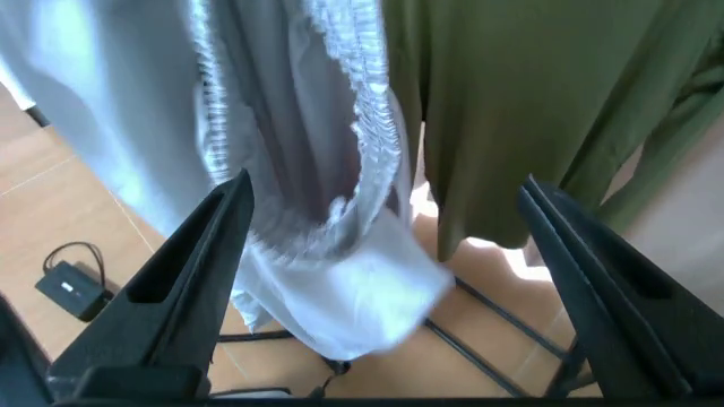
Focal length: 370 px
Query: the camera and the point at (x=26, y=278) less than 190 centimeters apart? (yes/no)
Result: Yes.
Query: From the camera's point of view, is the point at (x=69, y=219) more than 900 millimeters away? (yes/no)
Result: Yes.
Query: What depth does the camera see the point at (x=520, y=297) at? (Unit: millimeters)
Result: 1002 millimeters.
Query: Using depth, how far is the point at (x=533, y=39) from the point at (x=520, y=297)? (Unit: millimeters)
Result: 788 millimeters.
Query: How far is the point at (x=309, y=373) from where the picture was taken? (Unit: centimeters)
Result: 95.1 centimeters.
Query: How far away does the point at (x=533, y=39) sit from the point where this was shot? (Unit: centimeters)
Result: 39.2 centimeters.
